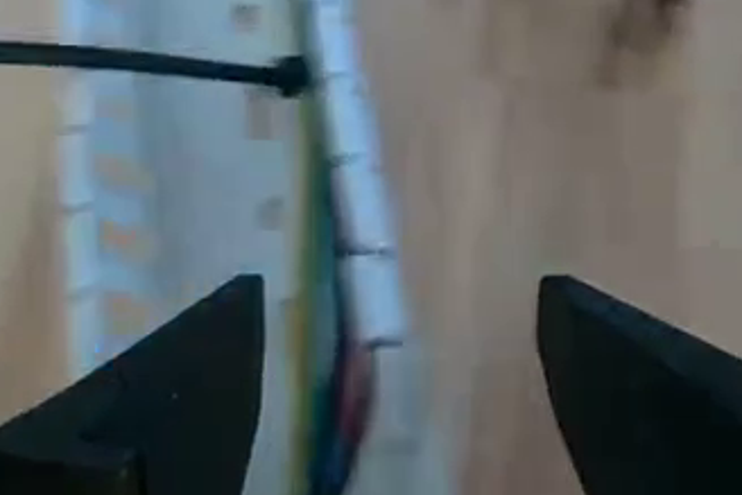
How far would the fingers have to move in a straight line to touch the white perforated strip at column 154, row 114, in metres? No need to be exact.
0.07m

